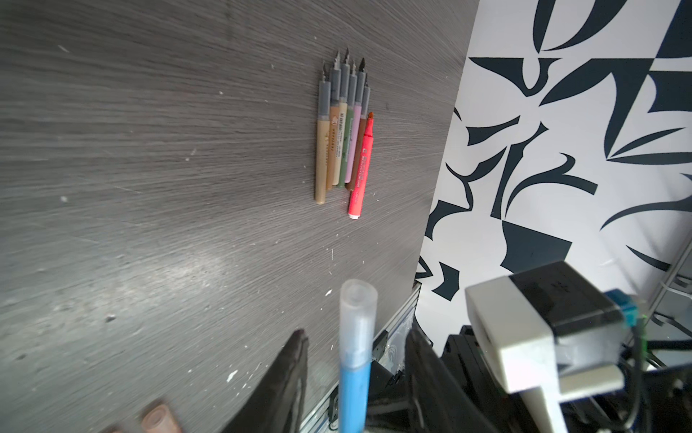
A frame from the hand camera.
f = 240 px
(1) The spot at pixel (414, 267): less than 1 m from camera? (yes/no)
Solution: Yes
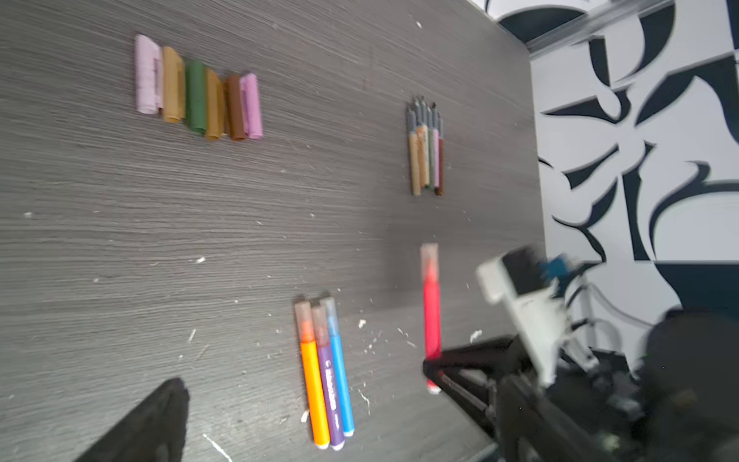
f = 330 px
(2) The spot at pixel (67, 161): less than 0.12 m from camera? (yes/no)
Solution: No
